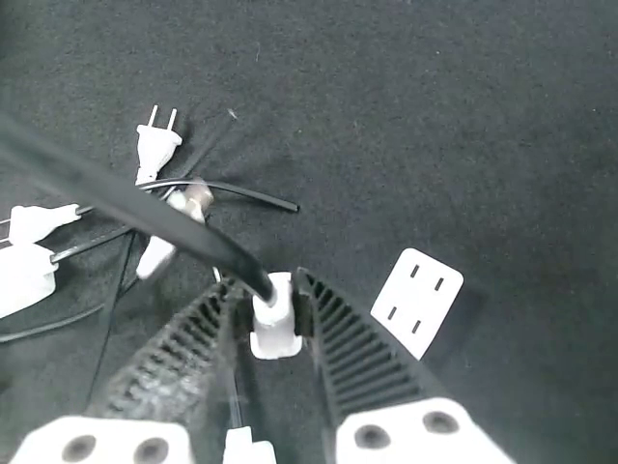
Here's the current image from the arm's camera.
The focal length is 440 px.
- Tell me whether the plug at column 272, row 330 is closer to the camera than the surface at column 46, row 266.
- yes
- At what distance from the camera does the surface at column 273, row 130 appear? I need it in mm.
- approx. 258 mm
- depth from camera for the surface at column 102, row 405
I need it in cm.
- approx. 8.1 cm
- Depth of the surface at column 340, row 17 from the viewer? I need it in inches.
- approx. 10.9 in
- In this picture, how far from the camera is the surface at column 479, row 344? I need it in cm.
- approx. 20.2 cm
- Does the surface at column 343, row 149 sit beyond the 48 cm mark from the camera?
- no
